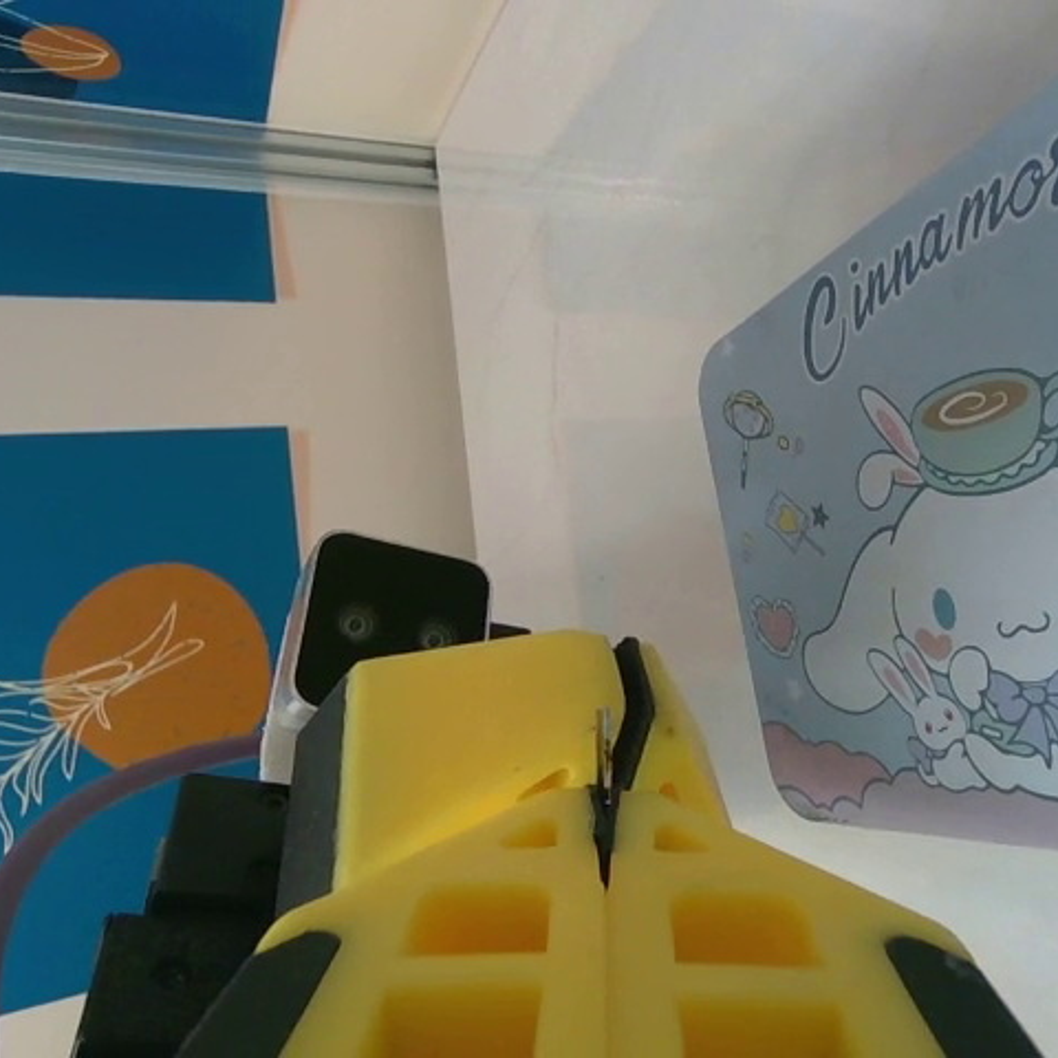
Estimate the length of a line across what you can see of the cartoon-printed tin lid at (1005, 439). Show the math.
True span ≈ 13.2 cm
Endpoints: (1005, 122), (1005, 840)
Span in the image = 840 − 122 = 718 px
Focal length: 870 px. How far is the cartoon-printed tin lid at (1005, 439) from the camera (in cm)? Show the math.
Depth = focal length × true span ÷ span in the image = 870 × 13.2 ÷ 718 = 16.0 cm
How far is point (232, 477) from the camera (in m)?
0.699
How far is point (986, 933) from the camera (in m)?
0.261
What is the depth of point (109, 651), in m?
0.648
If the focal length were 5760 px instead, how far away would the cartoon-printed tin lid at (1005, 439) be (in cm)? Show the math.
Depth = focal length × true span ÷ span in the image = 5760 × 13.2 ÷ 718 = 105.9 cm
